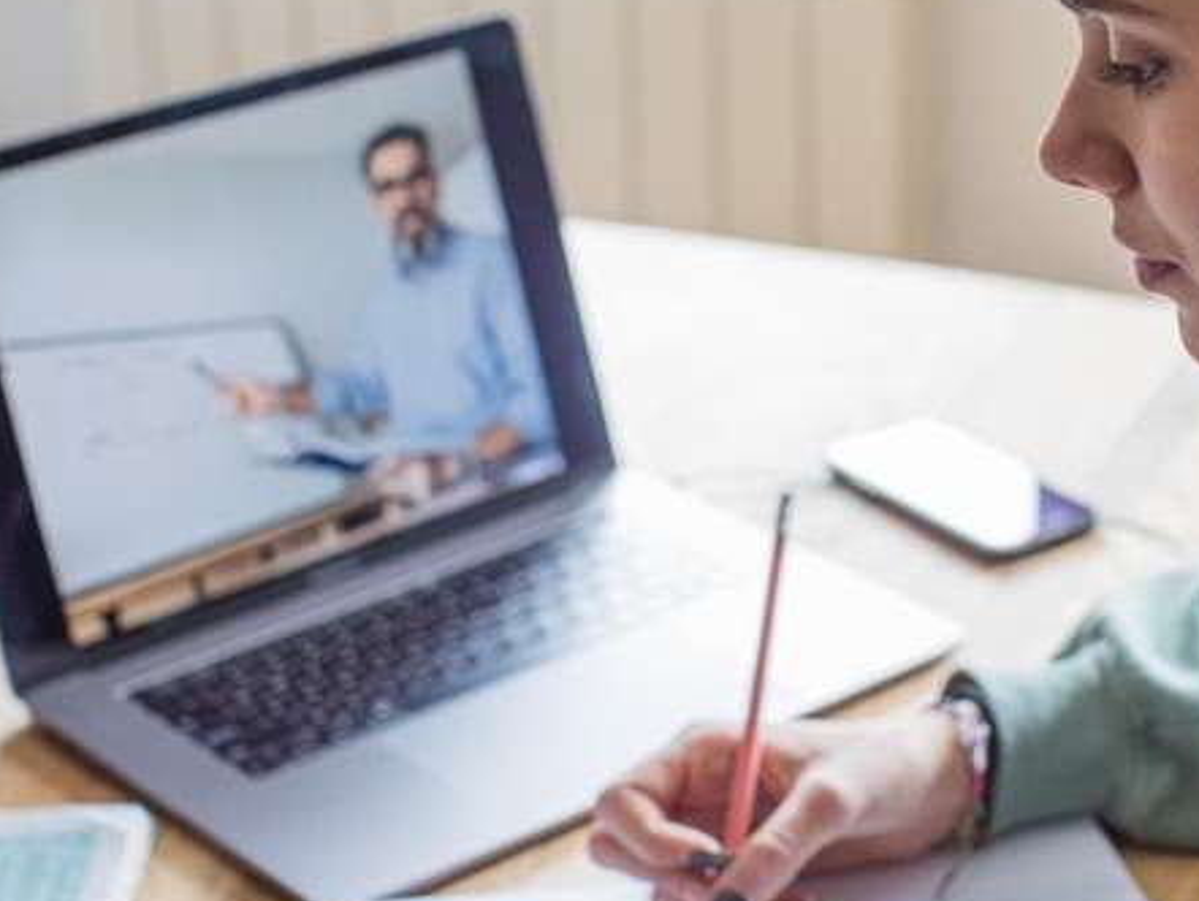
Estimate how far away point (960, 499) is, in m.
1.427
